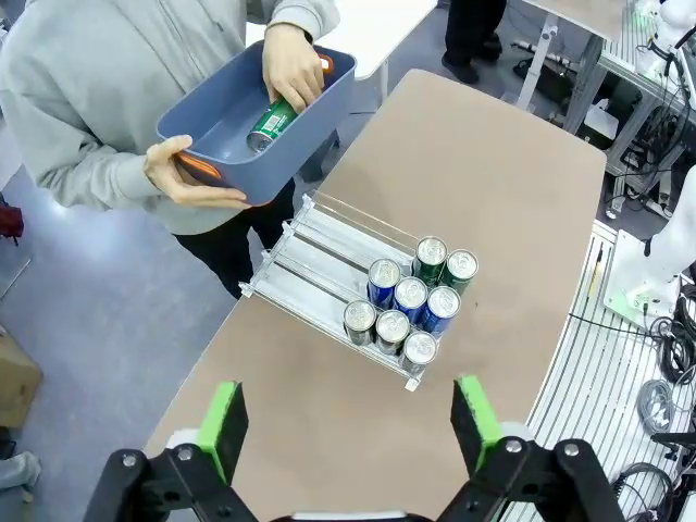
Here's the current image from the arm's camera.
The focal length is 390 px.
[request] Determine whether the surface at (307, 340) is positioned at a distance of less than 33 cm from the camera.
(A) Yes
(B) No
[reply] B
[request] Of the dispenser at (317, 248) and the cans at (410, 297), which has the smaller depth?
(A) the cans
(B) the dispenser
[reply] A
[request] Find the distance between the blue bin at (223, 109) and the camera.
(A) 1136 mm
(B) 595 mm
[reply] B
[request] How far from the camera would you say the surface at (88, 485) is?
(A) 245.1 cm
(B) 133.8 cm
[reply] B
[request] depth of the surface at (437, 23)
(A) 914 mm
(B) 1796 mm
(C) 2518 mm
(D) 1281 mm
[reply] C
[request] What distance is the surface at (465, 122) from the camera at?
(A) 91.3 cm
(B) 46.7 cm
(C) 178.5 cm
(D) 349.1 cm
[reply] A
